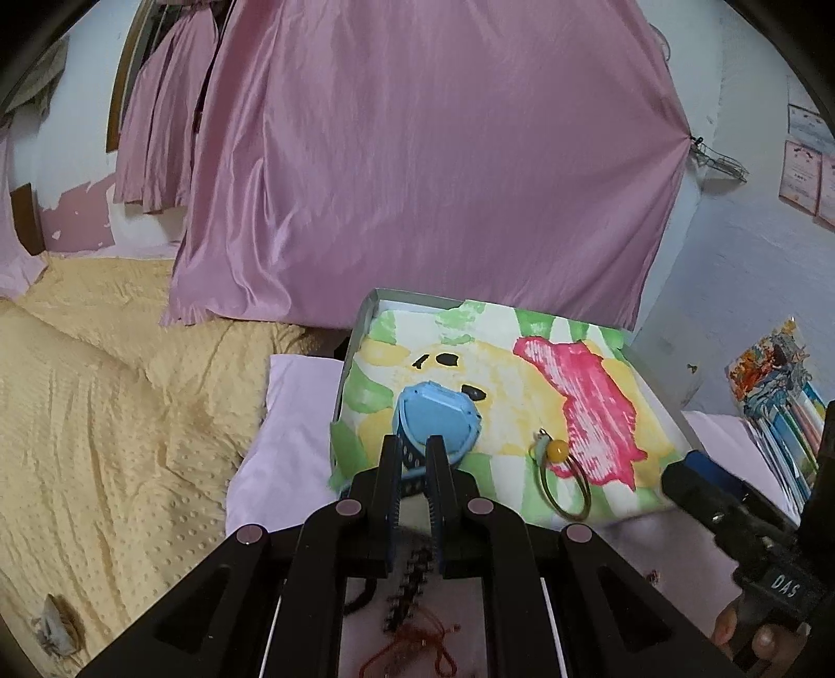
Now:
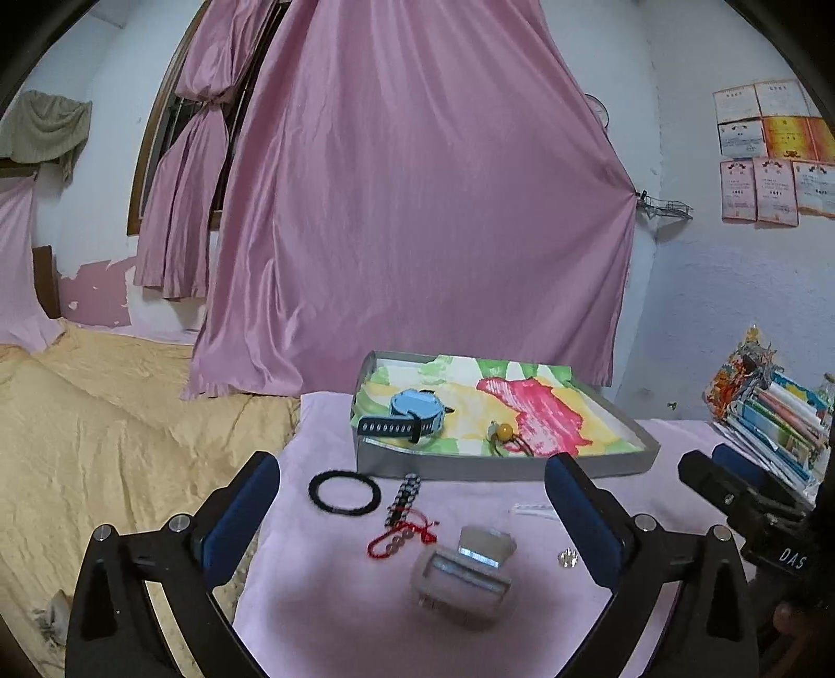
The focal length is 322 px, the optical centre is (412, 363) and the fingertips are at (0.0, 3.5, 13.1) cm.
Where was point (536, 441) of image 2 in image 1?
[589, 456]
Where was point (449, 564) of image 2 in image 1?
out of view
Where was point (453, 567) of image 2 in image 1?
out of view
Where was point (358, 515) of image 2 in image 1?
[347, 613]
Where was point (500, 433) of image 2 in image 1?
[552, 454]
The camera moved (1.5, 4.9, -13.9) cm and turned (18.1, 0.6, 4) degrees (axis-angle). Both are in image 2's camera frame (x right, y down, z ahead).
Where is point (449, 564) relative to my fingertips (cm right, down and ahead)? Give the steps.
Match in image 1: out of view, so can't triangulate
Depth by eye ~ 16.7 cm
Right of the camera ~ 2.2 cm
Down from the camera ~ 12.2 cm
Offset = (right, down, depth) - fingertips = (2.2, 12.2, 16.7) - (0.0, 3.5, 13.1) = (2.2, 8.7, 3.6) cm
If I closed now, would that point be between the fingertips? no
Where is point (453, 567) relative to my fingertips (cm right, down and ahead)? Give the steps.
Match in image 1: out of view, so can't triangulate
Depth by eye ~ 16.7 cm
Right of the camera ~ 2.5 cm
Down from the camera ~ 12.4 cm
Offset = (right, down, depth) - fingertips = (2.5, 12.4, 16.7) - (0.0, 3.5, 13.1) = (2.5, 8.9, 3.6) cm
If I closed now, would that point be between the fingertips? no
